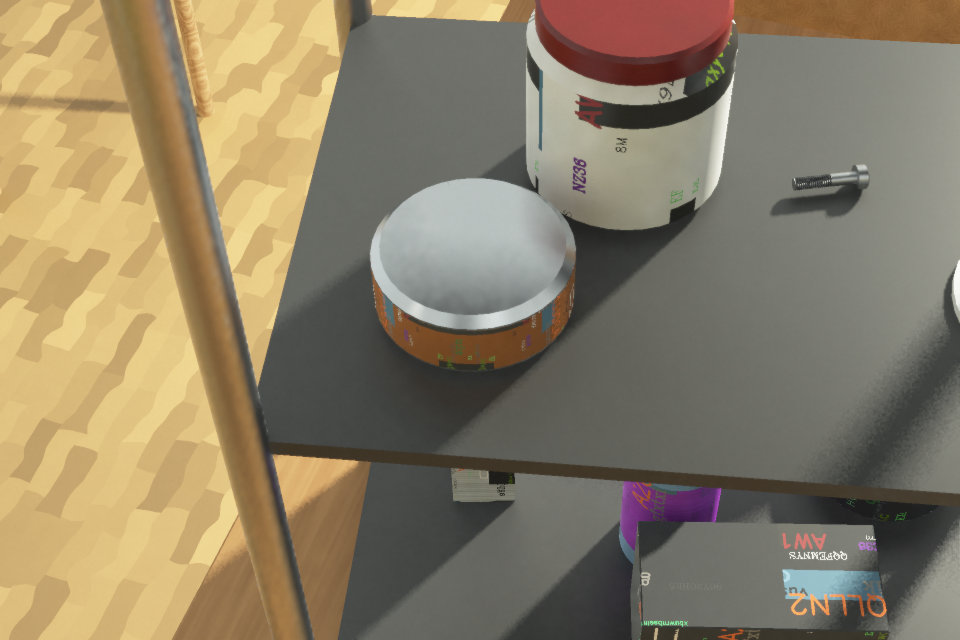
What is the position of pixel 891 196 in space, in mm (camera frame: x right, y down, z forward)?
(186, -56, 672)

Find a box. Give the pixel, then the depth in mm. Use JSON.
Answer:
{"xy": [756, 582], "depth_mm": 774}

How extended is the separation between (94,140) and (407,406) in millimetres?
2042

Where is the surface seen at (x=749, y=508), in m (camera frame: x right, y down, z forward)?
(0.162, 0.113, 0.895)

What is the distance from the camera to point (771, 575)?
77.6cm

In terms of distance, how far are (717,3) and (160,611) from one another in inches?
59.37

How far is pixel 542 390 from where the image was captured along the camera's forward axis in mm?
605

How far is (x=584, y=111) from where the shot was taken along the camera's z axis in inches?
23.96

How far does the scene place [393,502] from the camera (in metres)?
0.90

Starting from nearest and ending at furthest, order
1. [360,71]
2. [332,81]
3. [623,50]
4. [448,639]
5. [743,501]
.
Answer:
[623,50] → [360,71] → [448,639] → [743,501] → [332,81]

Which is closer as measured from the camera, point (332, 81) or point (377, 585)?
point (377, 585)

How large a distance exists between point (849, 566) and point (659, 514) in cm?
10.5

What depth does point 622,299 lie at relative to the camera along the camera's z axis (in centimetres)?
63.6

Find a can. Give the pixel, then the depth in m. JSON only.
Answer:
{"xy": [473, 274], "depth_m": 0.600}

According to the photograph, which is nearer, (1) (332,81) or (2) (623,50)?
(2) (623,50)

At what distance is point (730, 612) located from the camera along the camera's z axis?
763 millimetres

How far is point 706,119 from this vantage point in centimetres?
62.0

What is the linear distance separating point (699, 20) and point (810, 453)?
17.9 cm

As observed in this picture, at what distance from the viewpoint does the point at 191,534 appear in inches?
78.99
